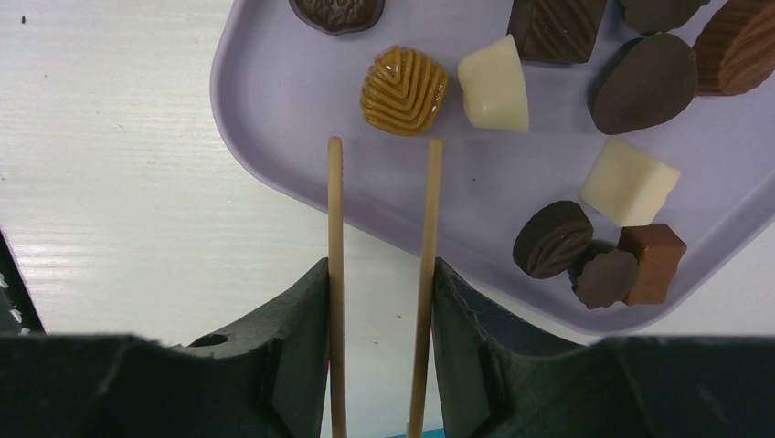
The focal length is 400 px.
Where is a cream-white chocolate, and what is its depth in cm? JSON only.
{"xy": [491, 77], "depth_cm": 12.0}
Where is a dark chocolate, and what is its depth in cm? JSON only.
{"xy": [329, 20], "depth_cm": 11.8}
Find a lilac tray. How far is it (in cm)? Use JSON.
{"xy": [289, 70], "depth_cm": 13.7}
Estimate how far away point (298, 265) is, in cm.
17.8
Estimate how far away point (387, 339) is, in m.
0.201
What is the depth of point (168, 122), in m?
0.146
